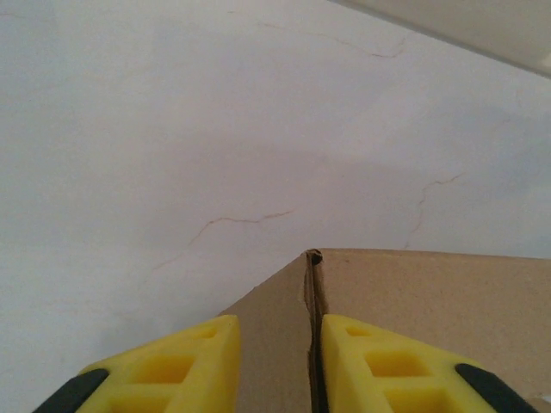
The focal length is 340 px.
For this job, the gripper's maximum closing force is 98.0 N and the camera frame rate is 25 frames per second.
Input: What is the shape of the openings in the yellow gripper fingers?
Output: The openings are roughly rectangular.
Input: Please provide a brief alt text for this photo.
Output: Two yellow gripper fingers are positioned by the corner of a cardboard box on a pale, marble-patterned surface.
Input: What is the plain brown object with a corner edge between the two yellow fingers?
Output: A cardboard box
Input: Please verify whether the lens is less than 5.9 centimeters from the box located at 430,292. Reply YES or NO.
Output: NO
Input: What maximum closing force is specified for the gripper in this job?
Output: The specified maximum closing force is 98.0 N.
